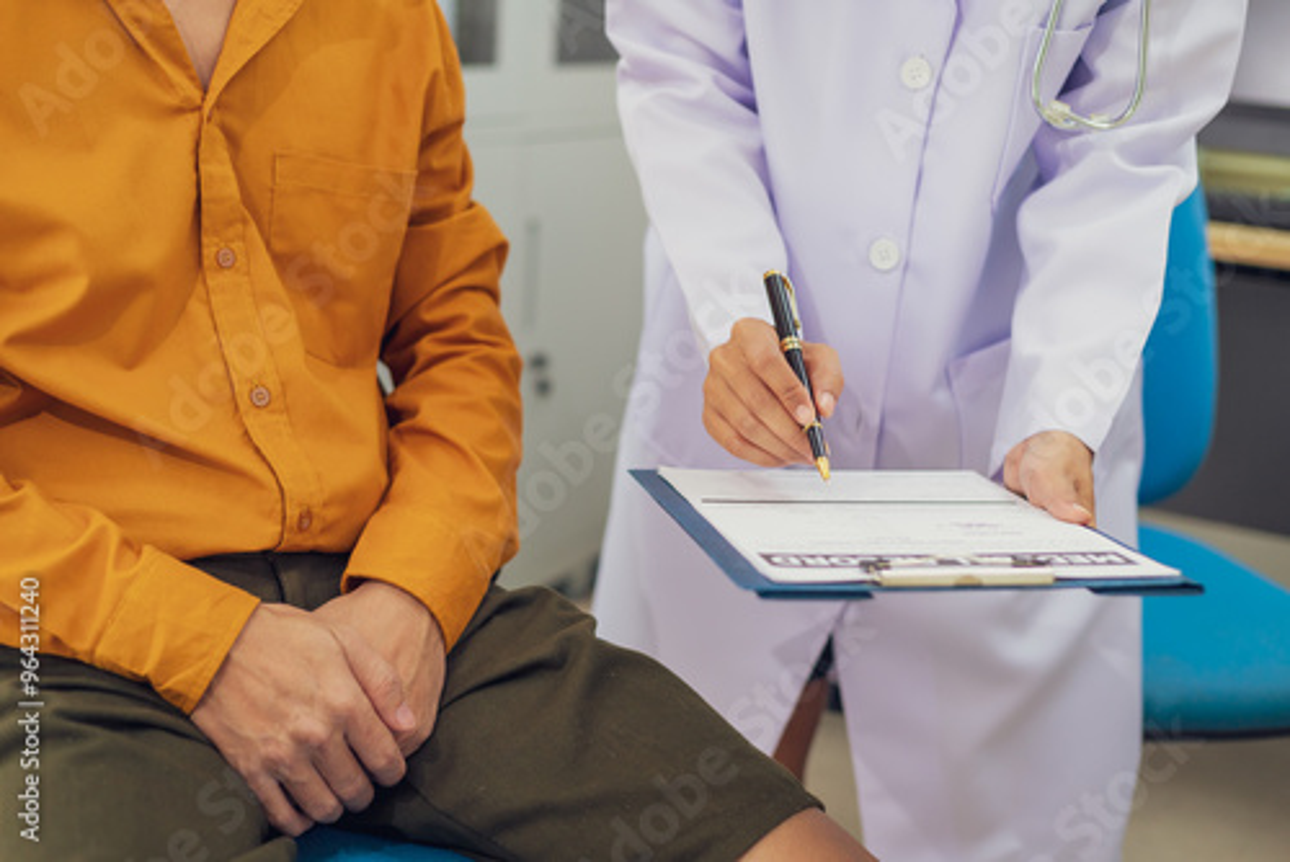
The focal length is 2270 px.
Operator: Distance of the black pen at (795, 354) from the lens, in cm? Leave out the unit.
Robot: 129.3
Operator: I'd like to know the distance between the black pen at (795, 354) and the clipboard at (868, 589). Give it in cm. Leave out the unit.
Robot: 23.9
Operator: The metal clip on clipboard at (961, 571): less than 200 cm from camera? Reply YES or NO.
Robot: YES
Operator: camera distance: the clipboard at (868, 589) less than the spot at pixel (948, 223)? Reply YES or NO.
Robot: YES
